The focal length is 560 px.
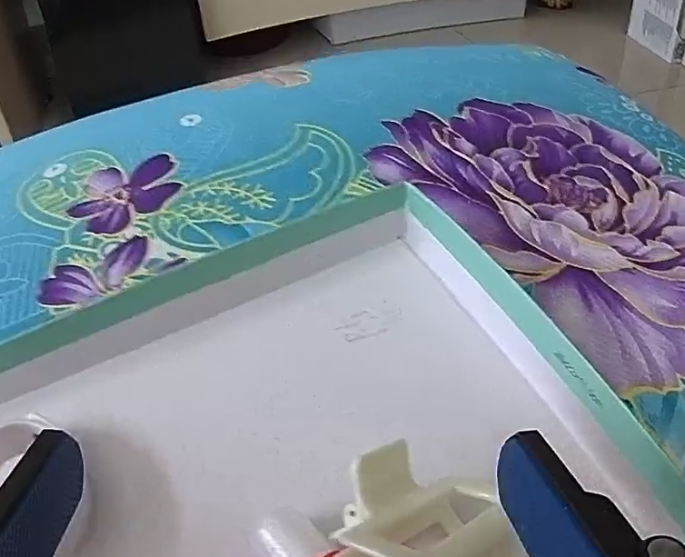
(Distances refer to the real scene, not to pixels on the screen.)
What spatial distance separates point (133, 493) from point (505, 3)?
1656 mm

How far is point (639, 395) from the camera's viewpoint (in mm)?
196

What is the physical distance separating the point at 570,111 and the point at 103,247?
0.30m

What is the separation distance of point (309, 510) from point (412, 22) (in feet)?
4.79

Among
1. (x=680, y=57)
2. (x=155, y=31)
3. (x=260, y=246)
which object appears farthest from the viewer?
(x=680, y=57)

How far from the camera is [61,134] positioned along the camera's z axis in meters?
0.34

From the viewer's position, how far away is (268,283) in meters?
0.24

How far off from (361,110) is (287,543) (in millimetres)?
258

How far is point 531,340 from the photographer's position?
0.658 feet

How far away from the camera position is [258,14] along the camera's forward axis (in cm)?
117.8

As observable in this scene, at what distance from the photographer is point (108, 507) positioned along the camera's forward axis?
0.578ft

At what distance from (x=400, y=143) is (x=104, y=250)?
172 mm

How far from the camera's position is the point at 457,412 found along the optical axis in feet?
0.65

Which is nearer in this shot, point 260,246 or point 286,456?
point 286,456

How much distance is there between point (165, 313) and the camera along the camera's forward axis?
223 mm

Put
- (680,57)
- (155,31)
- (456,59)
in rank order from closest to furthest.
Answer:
(456,59)
(155,31)
(680,57)

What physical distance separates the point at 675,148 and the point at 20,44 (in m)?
1.30

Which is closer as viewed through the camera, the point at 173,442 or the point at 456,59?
the point at 173,442

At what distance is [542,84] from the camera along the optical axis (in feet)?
1.19

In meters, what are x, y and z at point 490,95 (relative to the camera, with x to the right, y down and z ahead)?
(0.099, -0.120, 0.345)

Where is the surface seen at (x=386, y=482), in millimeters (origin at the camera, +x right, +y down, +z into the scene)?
(13, 59, 153)

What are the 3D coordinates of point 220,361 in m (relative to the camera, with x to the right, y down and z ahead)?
(-0.049, 0.033, 0.219)

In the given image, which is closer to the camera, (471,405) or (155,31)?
(471,405)
